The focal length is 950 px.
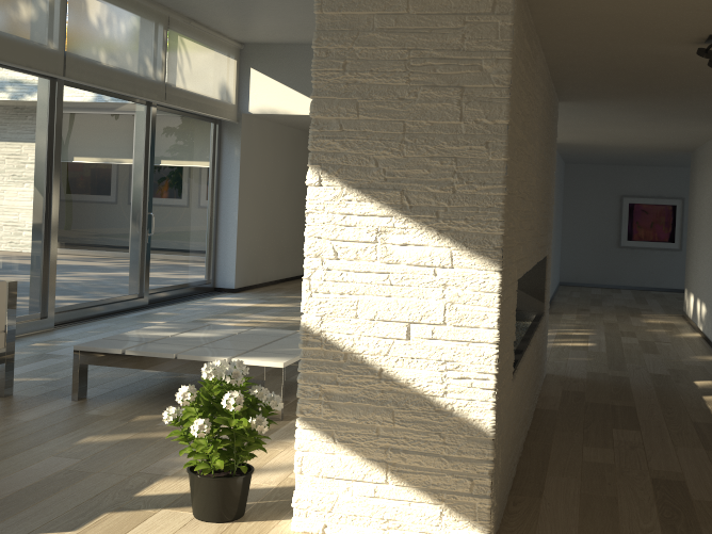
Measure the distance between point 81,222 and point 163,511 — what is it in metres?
5.43

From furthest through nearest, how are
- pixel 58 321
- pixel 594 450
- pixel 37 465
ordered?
pixel 58 321 → pixel 594 450 → pixel 37 465

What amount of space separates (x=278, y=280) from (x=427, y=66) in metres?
10.2

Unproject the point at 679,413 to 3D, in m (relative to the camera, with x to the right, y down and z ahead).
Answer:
(1.93, 0.87, 5.63)

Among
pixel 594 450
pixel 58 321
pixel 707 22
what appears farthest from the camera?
pixel 58 321

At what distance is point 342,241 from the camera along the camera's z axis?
3283 millimetres

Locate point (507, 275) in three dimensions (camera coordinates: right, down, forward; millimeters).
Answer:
(530, 29, 3291)

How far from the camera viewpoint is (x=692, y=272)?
10.5 m

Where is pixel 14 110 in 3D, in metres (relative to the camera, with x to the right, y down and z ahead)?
(-2.62, -1.21, 7.28)

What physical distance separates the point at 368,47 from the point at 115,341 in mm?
2940

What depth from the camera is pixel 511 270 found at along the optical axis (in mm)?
3463

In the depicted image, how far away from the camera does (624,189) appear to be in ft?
48.5

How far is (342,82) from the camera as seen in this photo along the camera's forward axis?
325 cm

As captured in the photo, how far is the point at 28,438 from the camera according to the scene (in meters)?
4.48

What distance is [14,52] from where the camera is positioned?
7107mm

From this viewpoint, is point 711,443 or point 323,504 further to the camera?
point 711,443

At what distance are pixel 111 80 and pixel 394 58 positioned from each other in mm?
5898

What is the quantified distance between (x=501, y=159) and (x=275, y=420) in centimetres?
241

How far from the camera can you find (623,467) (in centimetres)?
437

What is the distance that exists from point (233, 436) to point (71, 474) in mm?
935

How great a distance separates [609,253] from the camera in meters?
14.9

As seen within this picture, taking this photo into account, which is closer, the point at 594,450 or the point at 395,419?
the point at 395,419

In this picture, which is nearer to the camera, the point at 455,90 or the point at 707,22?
the point at 455,90
